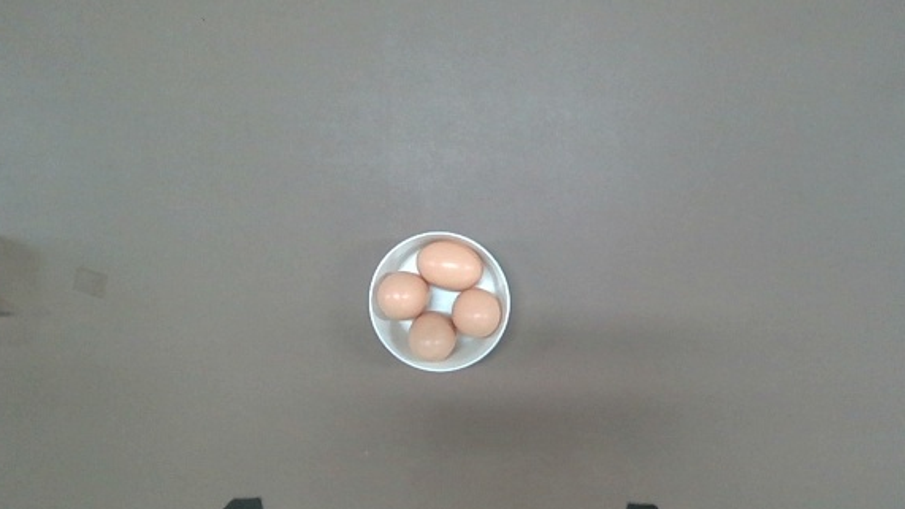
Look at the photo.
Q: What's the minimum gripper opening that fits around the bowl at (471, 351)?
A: roughly 0.120 meters
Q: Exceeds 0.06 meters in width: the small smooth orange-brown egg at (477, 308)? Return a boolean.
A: false
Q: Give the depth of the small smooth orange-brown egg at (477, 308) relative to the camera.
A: roughly 0.517 meters
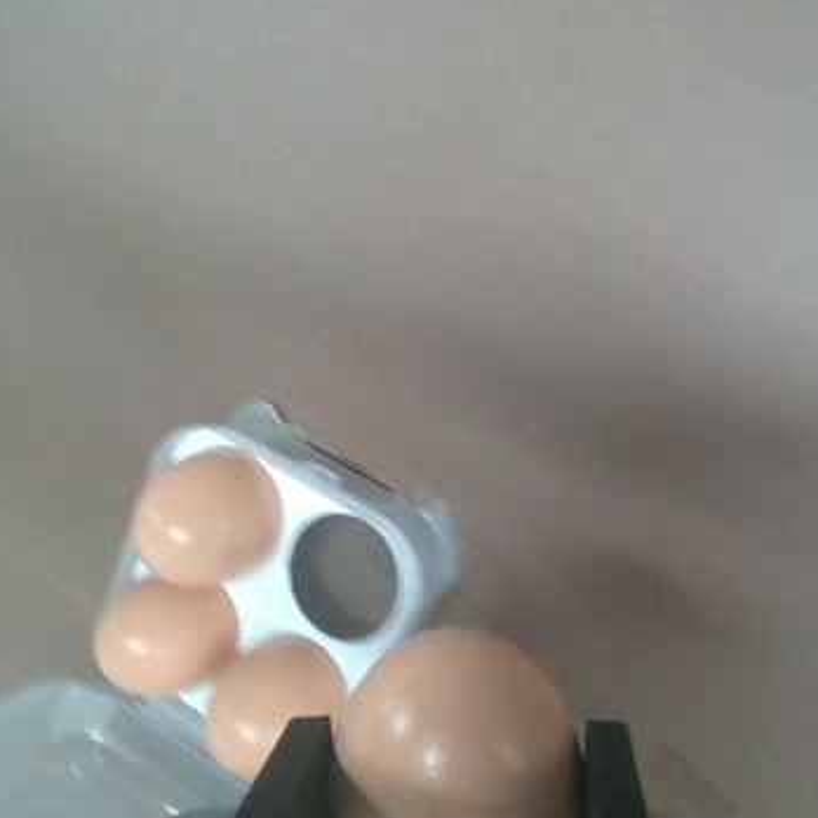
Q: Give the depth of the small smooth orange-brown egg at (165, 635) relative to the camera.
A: roughly 0.280 meters
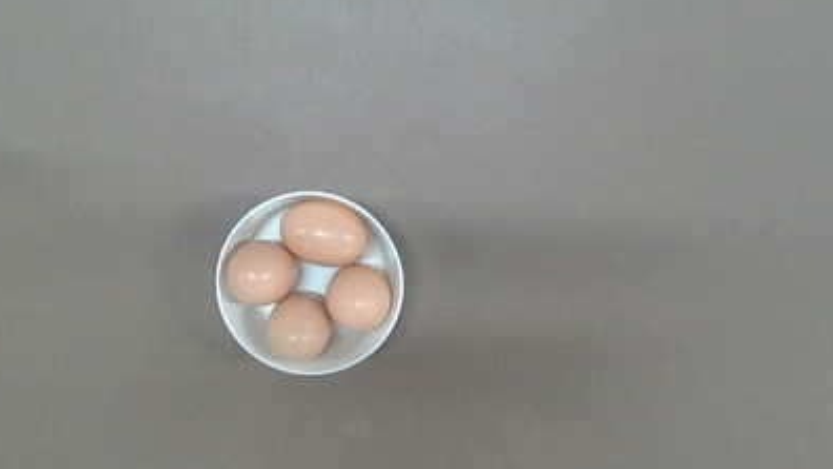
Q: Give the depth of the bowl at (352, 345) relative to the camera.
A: roughly 0.531 meters
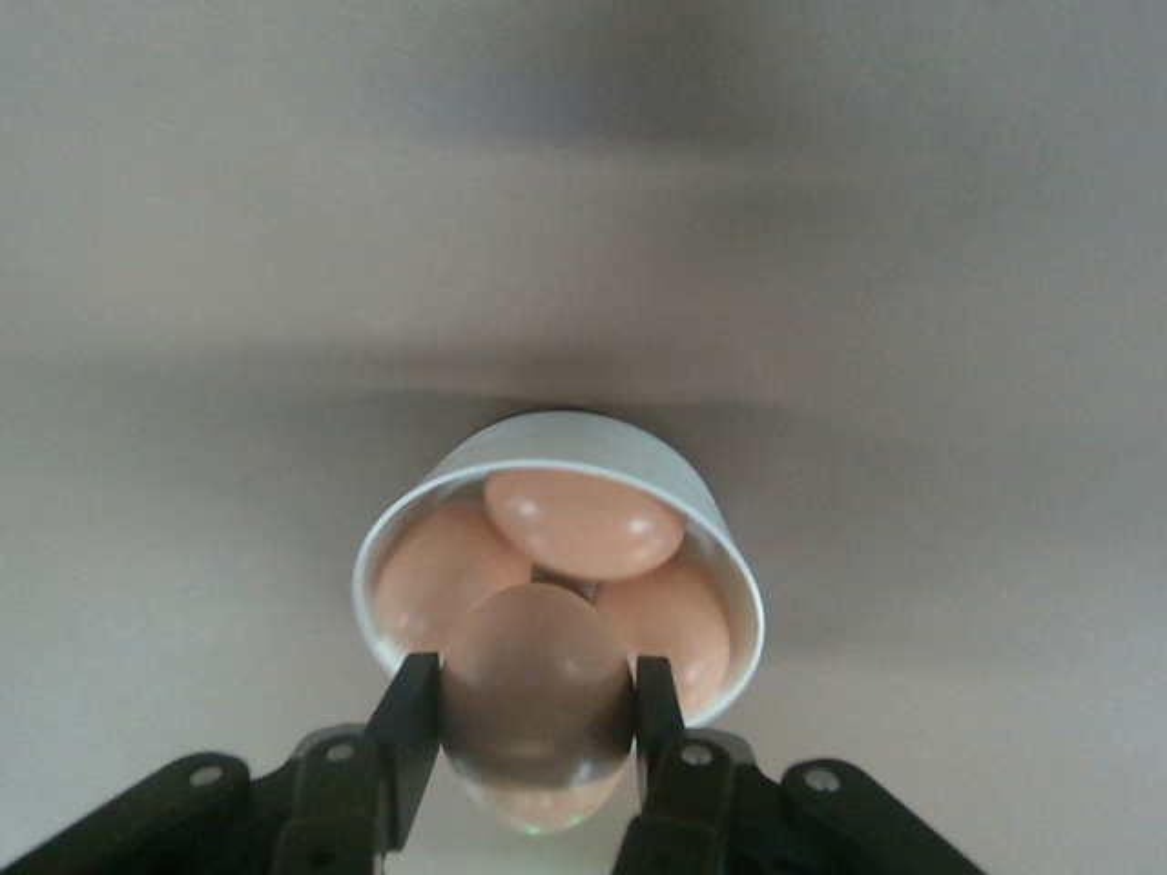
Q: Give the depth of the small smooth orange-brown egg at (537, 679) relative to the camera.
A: roughly 0.142 meters
